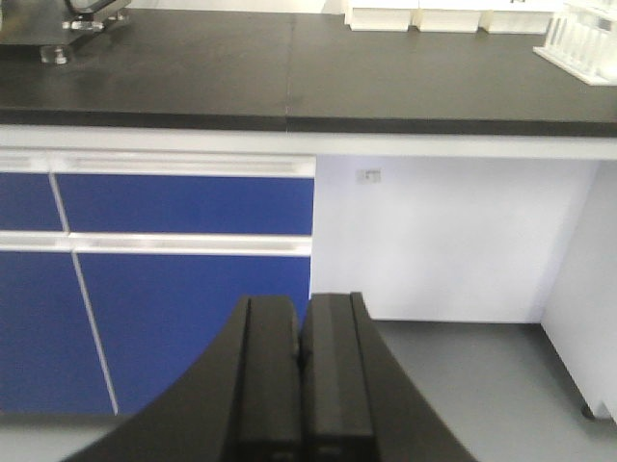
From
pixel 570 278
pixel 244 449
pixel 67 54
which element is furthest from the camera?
pixel 570 278

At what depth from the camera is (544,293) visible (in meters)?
1.24

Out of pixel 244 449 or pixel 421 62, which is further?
pixel 421 62

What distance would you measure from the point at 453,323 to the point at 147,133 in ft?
3.33

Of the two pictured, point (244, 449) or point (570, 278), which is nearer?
point (244, 449)

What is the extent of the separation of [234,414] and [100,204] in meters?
0.71

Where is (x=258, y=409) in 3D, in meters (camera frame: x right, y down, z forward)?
(-0.007, 0.034, 0.080)

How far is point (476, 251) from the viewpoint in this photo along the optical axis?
118.1 centimetres

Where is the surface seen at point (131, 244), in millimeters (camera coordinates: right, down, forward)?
(-265, 56, 758)

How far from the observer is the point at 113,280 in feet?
2.60

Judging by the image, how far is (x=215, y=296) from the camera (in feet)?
2.63

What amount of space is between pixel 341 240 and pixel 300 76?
0.49m

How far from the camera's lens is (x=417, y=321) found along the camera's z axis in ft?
4.33

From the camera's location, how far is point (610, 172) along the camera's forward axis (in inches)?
40.31

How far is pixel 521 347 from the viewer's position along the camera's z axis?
1.26 metres

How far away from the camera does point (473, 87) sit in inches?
30.33

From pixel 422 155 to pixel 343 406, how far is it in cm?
63.0

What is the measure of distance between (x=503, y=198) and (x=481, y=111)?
0.49 m

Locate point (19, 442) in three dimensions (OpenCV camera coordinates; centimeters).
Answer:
(-58.5, 48.9, 99.9)

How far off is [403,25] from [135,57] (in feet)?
1.94

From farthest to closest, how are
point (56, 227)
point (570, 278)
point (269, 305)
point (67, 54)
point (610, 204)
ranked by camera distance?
point (570, 278), point (610, 204), point (67, 54), point (56, 227), point (269, 305)

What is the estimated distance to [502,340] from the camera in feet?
4.20

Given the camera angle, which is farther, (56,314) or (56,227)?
(56,314)
